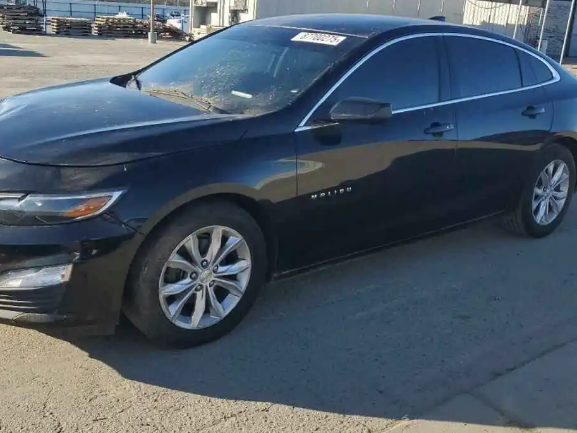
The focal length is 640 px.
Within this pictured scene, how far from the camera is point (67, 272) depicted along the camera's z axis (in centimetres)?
288

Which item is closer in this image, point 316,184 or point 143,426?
point 143,426

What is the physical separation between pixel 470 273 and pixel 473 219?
43 cm

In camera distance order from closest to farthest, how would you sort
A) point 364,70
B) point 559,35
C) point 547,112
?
point 364,70, point 547,112, point 559,35

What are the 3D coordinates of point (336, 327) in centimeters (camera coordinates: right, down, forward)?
(28, 64, 374)

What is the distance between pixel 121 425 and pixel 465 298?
95.7 inches

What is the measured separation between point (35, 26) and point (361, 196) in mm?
32890

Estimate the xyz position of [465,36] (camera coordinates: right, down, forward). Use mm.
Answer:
(1307, -1332, 4698)

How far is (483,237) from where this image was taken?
5.45 meters

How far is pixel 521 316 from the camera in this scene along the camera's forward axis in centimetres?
409

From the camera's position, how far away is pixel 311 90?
370 cm

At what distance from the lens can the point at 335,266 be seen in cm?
436

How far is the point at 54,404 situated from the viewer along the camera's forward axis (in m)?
2.85

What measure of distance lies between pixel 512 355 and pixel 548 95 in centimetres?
259

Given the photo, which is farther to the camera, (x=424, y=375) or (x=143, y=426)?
(x=424, y=375)

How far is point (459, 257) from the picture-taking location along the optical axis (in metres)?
4.95

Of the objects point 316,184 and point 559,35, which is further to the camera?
point 559,35

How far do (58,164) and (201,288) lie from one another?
0.96 meters

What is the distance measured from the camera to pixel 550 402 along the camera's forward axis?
10.6ft

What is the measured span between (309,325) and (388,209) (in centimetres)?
93

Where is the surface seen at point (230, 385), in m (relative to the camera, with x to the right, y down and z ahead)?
(-0.28, 0.82, 3.13)

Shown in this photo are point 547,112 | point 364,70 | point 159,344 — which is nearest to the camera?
point 159,344

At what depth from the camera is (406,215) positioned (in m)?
4.24
